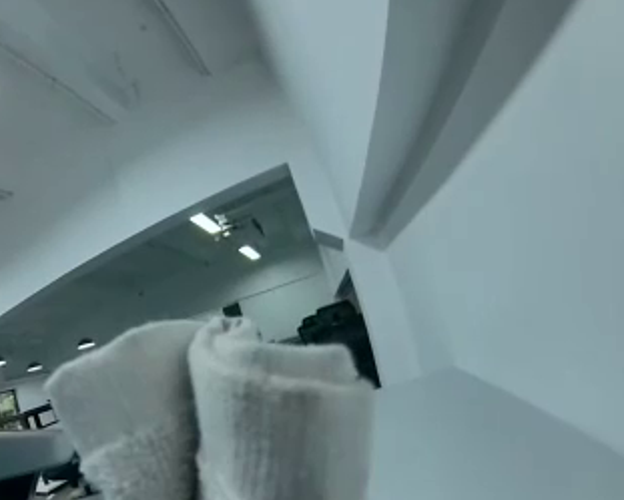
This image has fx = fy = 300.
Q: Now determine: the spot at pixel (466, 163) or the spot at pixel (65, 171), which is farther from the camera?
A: the spot at pixel (65, 171)
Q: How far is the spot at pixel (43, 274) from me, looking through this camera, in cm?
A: 215 cm
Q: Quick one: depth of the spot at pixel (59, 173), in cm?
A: 232 cm
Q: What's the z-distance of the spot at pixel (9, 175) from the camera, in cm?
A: 218 cm
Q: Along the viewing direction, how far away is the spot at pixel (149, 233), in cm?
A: 224 cm
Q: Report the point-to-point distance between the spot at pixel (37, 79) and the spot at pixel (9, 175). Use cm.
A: 124 cm
